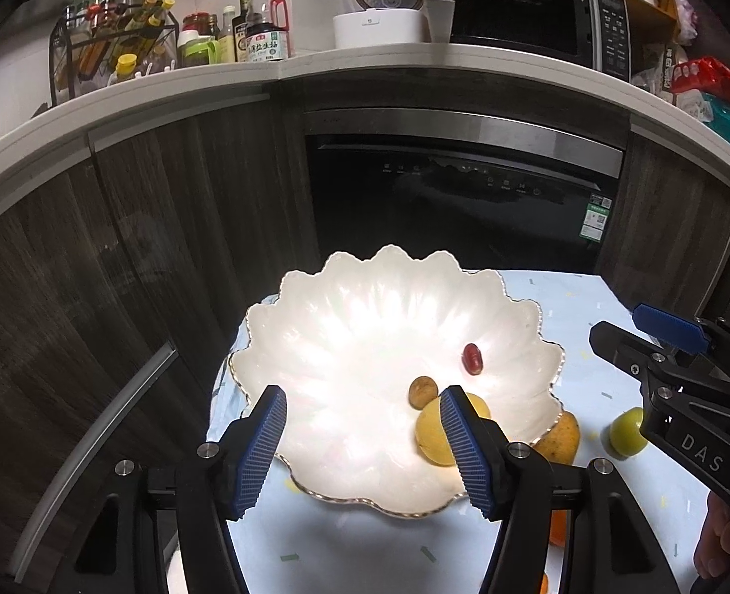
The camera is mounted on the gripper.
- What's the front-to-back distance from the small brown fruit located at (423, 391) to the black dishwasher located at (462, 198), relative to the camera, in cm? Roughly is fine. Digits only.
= 26
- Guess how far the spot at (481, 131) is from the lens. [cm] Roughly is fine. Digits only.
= 42
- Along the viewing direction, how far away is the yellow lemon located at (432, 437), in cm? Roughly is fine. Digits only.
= 20
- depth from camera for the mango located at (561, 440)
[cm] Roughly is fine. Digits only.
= 19
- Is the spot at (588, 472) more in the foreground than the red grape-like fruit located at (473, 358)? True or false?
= true
